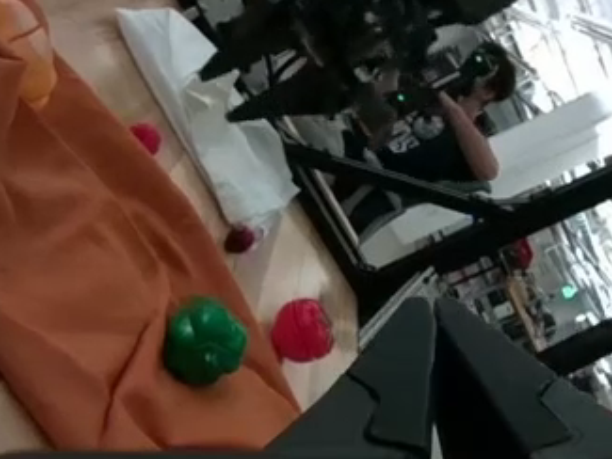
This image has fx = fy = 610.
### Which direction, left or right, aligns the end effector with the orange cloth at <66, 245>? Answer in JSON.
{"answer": "left"}

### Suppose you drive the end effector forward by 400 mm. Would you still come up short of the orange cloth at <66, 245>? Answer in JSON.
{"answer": false}

